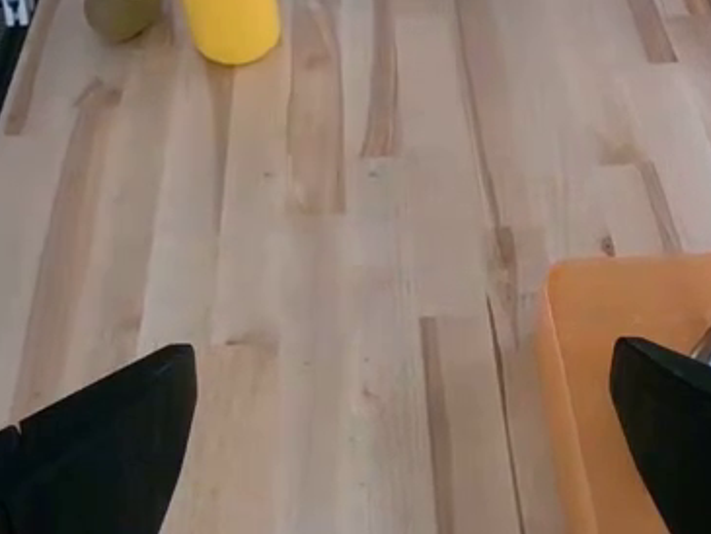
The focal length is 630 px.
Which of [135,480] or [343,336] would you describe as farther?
[343,336]

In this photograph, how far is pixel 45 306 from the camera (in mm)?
413

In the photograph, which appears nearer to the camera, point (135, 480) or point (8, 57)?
point (135, 480)

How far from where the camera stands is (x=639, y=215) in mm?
424

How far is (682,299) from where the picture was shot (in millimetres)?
370

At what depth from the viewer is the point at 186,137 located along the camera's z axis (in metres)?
0.479

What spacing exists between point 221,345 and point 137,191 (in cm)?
14.1

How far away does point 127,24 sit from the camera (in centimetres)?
52.2

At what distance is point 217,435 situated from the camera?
0.367 meters

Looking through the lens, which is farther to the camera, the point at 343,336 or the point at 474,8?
the point at 474,8

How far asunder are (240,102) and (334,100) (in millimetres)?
73

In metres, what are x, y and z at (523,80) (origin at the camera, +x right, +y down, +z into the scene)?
(0.130, -0.144, 0.490)

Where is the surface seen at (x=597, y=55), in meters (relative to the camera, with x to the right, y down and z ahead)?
(0.192, -0.167, 0.498)

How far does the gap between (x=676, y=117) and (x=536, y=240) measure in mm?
156

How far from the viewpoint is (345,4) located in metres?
0.544

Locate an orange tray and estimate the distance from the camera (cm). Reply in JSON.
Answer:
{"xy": [655, 312], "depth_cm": 37.9}

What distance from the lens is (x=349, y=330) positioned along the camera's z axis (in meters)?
0.394

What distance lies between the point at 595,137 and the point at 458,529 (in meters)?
0.290
